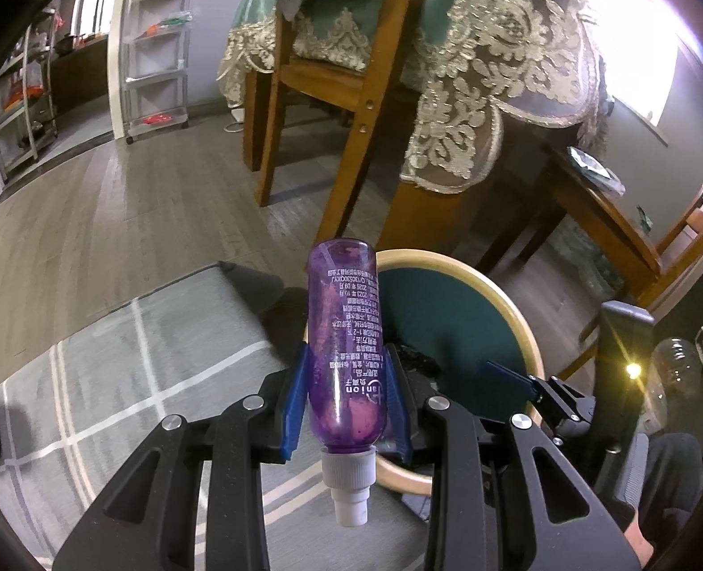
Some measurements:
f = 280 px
### In this image, which is closer: the purple bottle at column 345, row 333 or the surface at column 144, row 278?
The purple bottle at column 345, row 333

### In this image, which is closer: the white cap at column 349, row 490 or the surface at column 236, row 335?
The white cap at column 349, row 490

### In this image, which is closer: the surface at column 328, row 162 or the surface at column 164, row 381?
The surface at column 164, row 381

### In this image, which is closer: the surface at column 367, row 453 or the surface at column 541, row 96?
The surface at column 367, row 453

### Quick one: depth of the surface at column 444, row 309 in cm? A rough figure will do. Write numbers in words.
Thirty-five centimetres

